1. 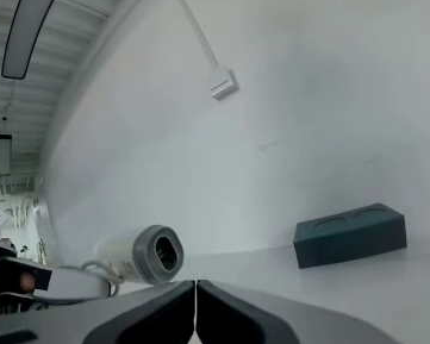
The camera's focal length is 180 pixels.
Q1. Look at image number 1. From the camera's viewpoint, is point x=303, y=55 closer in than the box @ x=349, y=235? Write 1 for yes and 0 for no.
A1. 0

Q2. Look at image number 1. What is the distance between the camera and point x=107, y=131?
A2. 98.4 centimetres.

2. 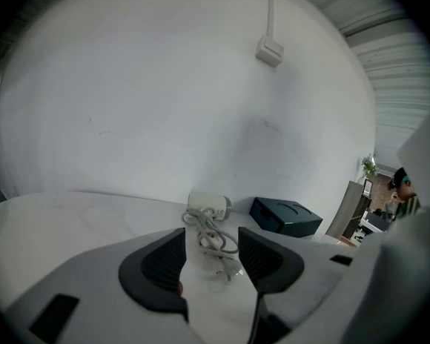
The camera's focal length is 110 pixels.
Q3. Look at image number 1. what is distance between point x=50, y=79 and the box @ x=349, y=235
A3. 235.2 centimetres.

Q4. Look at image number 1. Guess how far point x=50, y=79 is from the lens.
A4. 126.0 centimetres.

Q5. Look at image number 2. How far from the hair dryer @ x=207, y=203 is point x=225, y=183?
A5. 10.5 centimetres.

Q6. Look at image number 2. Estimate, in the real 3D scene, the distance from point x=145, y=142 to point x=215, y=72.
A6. 28.2 centimetres.

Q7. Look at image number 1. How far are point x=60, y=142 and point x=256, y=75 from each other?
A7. 198.9 centimetres.

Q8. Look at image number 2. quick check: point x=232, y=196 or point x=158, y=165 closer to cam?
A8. Point x=158, y=165.

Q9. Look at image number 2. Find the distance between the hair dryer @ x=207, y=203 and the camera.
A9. 27.6 centimetres.

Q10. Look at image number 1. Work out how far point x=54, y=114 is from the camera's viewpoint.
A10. 162.5 centimetres.

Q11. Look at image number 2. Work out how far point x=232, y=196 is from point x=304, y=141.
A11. 36.1 centimetres.

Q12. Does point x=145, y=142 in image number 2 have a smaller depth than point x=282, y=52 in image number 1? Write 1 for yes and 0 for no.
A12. 1

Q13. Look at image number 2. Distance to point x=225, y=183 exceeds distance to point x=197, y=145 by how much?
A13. 4.7 centimetres.

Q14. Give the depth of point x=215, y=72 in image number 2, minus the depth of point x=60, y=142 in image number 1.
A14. -123.4 centimetres.

